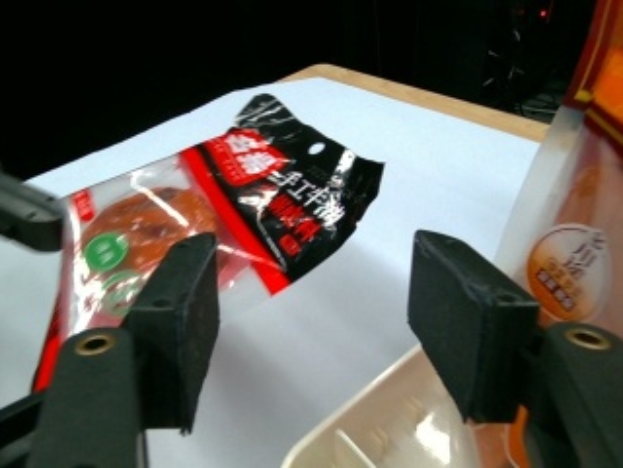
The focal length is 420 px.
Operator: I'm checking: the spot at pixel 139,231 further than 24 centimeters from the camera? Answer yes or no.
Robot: No.
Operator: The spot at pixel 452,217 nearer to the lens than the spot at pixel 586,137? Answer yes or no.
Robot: No.
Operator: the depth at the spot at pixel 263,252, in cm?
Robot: 16.7 centimeters.
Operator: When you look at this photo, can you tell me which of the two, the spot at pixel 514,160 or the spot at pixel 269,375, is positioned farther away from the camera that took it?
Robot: The spot at pixel 514,160.
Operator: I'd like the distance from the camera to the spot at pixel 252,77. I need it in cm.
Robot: 139.6 centimeters.
